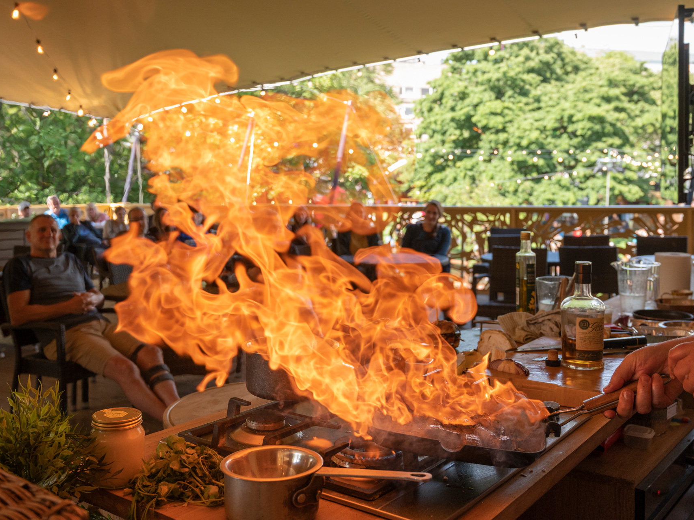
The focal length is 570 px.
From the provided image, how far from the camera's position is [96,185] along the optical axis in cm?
1902

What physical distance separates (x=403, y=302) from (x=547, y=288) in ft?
2.72

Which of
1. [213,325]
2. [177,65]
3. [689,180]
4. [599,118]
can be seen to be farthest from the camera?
[599,118]

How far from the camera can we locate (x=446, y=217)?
8975 mm

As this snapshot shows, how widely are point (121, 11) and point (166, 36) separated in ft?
1.99

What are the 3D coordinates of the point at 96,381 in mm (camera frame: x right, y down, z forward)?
(-2096, 1019, 4807)

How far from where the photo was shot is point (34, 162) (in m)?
17.7

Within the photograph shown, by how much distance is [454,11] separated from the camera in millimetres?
5952

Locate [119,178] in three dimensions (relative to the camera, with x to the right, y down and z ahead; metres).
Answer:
(-7.65, -2.75, 19.31)

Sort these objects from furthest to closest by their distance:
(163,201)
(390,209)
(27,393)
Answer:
1. (390,209)
2. (163,201)
3. (27,393)

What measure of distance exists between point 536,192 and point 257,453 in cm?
1809

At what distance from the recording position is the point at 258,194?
30.6ft

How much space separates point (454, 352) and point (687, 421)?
921 millimetres

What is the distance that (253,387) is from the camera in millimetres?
1265

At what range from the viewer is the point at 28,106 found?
348 inches

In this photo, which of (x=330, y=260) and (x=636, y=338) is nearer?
(x=636, y=338)

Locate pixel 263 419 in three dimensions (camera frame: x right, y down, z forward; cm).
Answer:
(-18, 34, 121)

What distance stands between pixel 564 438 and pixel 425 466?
0.34m

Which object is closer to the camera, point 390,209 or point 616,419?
point 616,419

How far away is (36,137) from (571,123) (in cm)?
1616

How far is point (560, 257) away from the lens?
486 centimetres

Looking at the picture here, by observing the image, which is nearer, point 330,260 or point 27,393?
point 27,393

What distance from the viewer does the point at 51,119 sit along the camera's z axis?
57.9ft
